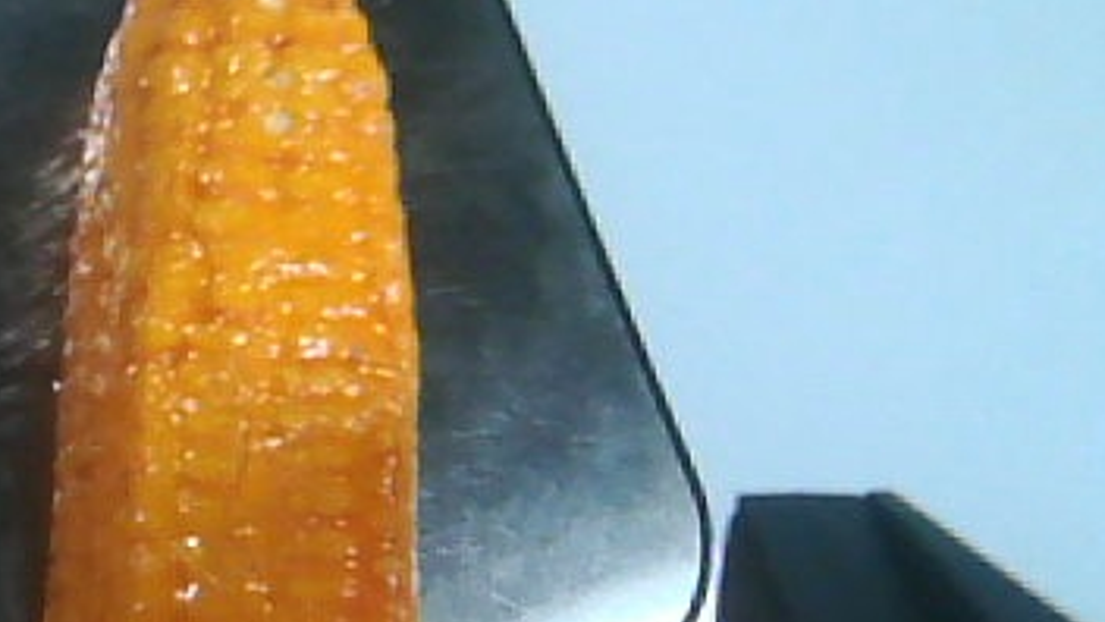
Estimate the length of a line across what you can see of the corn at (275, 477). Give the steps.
Actual span ~ 3.8 cm
Edge pixels: (58, 477), (415, 477)
Span in pixels = 415 - 58 = 357 px
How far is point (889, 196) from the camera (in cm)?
28.5
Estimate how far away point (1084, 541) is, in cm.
28.2
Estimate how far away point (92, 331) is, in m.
0.166
